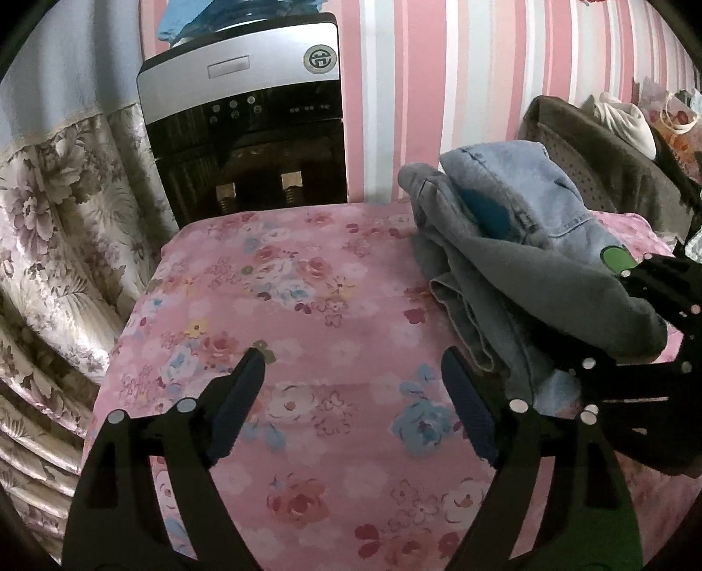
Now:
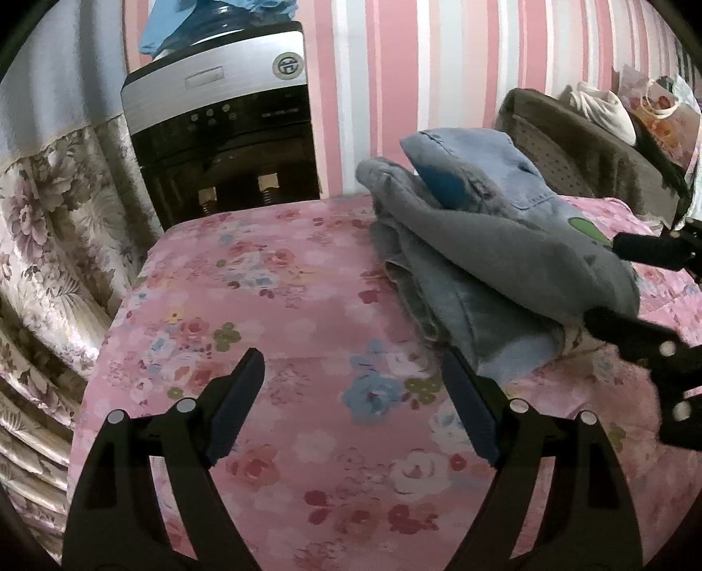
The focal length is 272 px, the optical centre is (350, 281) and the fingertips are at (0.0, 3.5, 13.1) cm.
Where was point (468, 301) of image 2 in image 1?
[520, 333]
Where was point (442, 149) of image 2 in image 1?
[485, 171]
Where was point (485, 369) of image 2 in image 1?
[538, 404]
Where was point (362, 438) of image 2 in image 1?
[414, 470]
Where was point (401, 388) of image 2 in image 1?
[453, 417]
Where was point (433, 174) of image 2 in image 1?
[476, 198]
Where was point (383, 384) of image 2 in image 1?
[434, 413]
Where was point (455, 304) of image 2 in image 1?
[508, 334]
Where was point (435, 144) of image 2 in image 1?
[478, 166]
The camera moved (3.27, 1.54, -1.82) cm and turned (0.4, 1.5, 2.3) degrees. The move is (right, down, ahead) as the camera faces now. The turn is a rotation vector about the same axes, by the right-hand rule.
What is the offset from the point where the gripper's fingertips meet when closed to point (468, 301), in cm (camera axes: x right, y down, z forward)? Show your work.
In image 1: (520, 333)
Lens distortion: too large to triangulate
Depth ≈ 16.7 cm
Right of the camera ≈ 7.7 cm
Down from the camera ≈ 1.3 cm
Offset = (right, down, depth) - fingertips = (7.7, 1.3, 16.7) - (0.0, 3.5, 13.1) = (7.7, -2.2, 3.6) cm
Would the fingertips close on that exact spot? no
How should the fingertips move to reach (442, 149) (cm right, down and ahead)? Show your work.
In image 1: (485, 171)
Lens distortion: too large to triangulate
Depth ≈ 19.4 cm
Right of the camera ≈ 7.5 cm
Down from the camera ≈ -10.8 cm
Offset = (right, down, depth) - fingertips = (7.5, -10.8, 19.4) - (0.0, 3.5, 13.1) = (7.5, -14.3, 6.3) cm
Would the fingertips close on that exact spot? no
